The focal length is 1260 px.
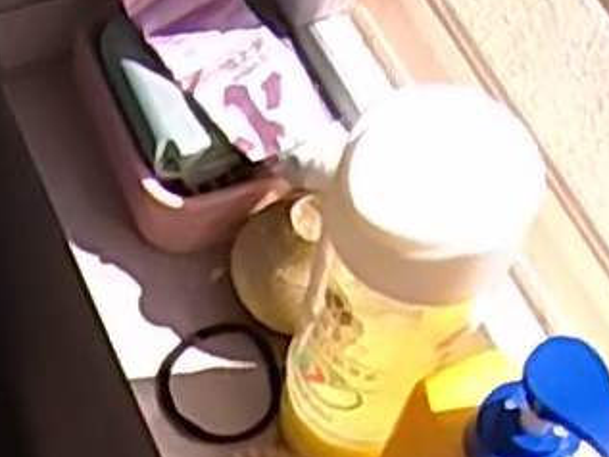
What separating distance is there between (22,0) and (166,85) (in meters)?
0.086

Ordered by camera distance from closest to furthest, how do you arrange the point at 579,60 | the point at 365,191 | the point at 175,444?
1. the point at 365,191
2. the point at 175,444
3. the point at 579,60

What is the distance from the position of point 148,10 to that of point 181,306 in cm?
13.2

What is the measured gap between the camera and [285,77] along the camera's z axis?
1.789 feet

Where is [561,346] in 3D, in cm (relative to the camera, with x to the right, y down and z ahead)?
(6.8, 3.1, 34.5)

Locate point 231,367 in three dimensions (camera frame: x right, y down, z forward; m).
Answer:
(-0.032, 0.061, 0.548)

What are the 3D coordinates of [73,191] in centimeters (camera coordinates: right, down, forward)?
(-10.6, -1.7, 57.2)

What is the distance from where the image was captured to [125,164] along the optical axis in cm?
55.9

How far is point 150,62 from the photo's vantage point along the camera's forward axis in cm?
54.6

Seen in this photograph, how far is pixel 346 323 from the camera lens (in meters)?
0.407

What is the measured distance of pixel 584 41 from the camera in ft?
2.341

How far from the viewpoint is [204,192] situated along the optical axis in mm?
552

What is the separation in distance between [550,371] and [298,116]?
224mm

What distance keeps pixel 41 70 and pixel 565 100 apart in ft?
0.924

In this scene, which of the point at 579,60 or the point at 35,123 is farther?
the point at 579,60

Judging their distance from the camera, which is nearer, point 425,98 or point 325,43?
point 425,98

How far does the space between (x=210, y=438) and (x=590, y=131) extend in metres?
0.280

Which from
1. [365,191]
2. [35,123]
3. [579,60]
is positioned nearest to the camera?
[365,191]

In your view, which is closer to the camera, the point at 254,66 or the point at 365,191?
the point at 365,191

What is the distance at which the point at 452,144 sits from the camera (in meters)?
0.363

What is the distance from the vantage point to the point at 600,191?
0.665 m

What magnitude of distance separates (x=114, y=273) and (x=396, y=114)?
0.231 m

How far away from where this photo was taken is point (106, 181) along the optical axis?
56.7cm
